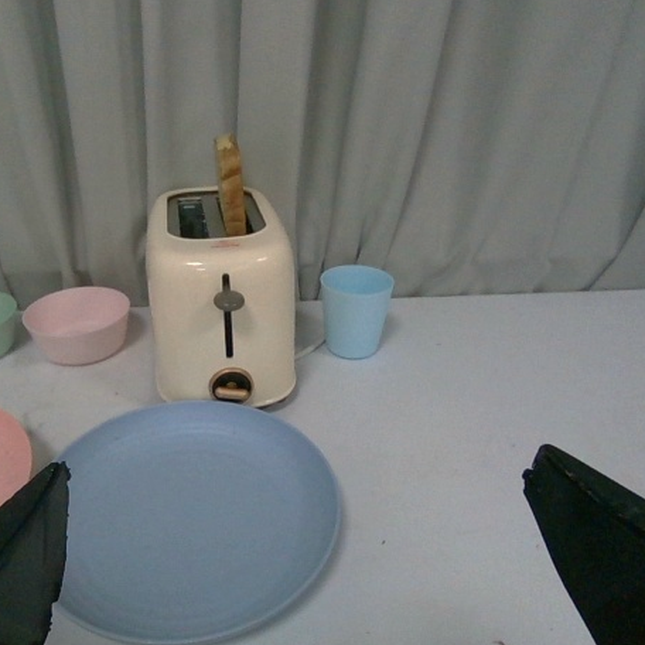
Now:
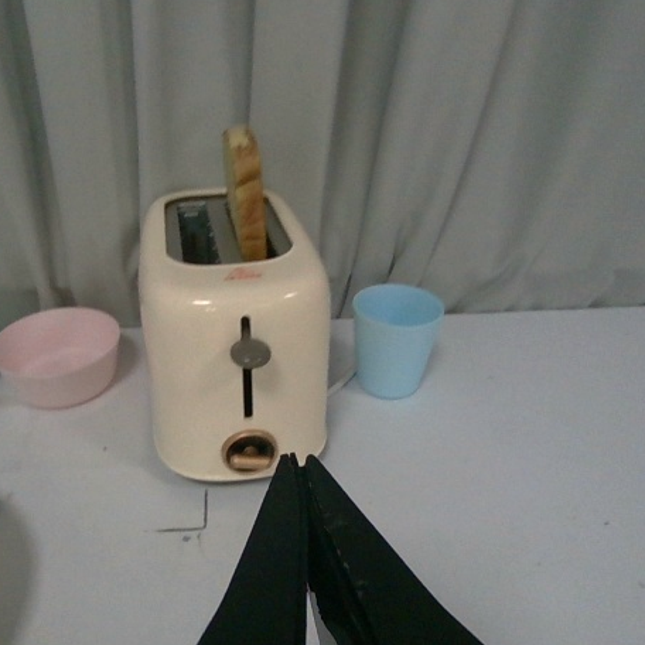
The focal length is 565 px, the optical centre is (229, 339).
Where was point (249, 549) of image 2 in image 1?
on the gripper
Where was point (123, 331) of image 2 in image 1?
[132, 308]
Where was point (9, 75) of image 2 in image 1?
[44, 95]
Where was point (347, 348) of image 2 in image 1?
[318, 322]
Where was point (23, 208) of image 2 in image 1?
[52, 202]
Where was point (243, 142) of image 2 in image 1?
[228, 145]
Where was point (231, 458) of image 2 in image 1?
[216, 390]
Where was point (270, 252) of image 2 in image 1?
[249, 231]
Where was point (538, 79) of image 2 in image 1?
[470, 99]
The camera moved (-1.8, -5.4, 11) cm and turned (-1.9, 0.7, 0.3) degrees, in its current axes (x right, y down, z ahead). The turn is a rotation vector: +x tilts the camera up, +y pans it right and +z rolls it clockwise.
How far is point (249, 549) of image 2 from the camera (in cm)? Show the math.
Same point in image 1: it moves with the camera, so can't triangulate
Depth ≈ 7.5 cm
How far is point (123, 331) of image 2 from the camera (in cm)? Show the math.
Same point in image 1: (132, 308)
Lens distortion: small
Without the rotation = (132, 308) rotated by (1.9, -0.7, -0.3) degrees = (124, 290)
Disparity in y = 290 - 331 = -41 px
Pixels from centre = 290 - 339 = -49 px
Depth = (focal length * move down - pixels from centre * move ahead) / disparity = (565 * (-5.4) - (-49) * 11) / (-41) = (-3051 - (-539)) / (-41) = -2512 / (-41) = 61.3 cm
